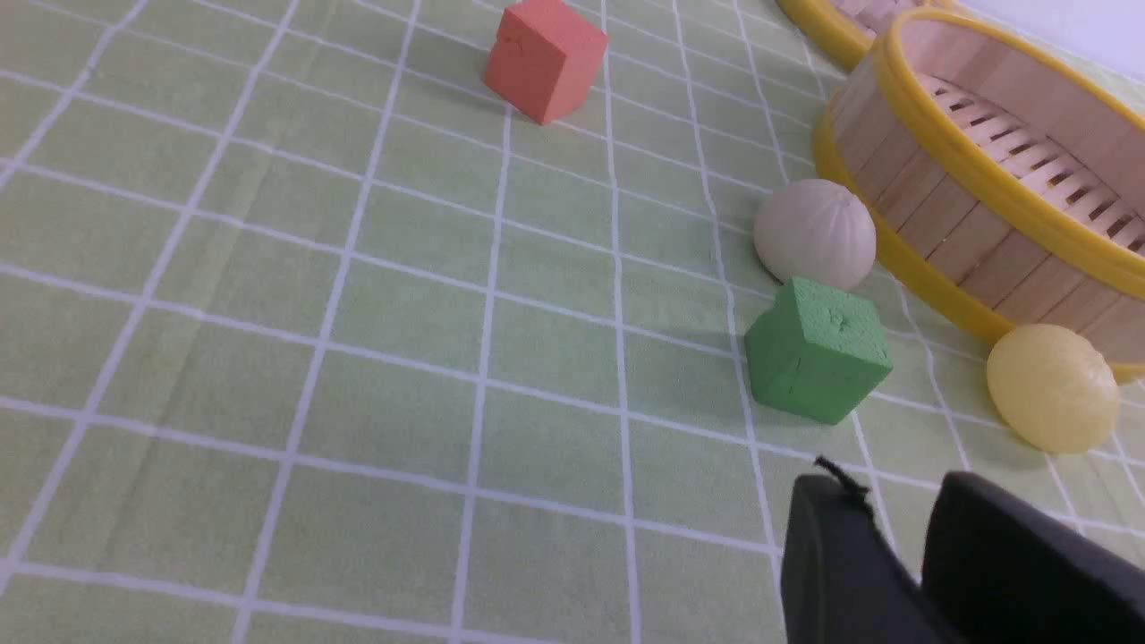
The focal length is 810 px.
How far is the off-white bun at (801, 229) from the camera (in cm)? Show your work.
Real size ~ 5.0 cm
Endpoints: (753, 224), (876, 239)
Size in pixels = sqrt((876 - 753)**2 + (239 - 224)**2) = 124 px
Distance from the camera = focal length * real size / size in pixels = 810 * 5.0 / 124 = 32.7 cm
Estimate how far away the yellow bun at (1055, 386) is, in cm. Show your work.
Real size ~ 4.4 cm
Endpoints: (1013, 429), (1094, 348)
Size in pixels = sqrt((1094 - 1013)**2 + (429 - 348)**2) = 115 px
Distance from the camera = focal length * real size / size in pixels = 810 * 4.4 / 115 = 31.0 cm
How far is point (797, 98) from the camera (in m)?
0.464
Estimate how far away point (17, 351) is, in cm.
19.6
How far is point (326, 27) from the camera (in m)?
0.334
